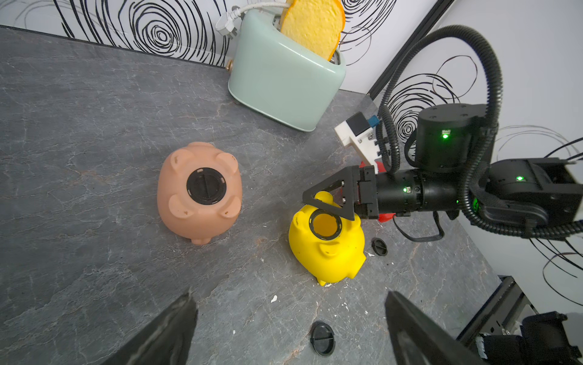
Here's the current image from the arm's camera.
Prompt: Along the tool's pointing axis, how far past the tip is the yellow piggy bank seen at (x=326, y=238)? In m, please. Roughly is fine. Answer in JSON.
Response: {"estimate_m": 0.16}

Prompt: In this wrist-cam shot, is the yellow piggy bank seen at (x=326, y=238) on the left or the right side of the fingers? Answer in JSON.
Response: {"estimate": "right"}

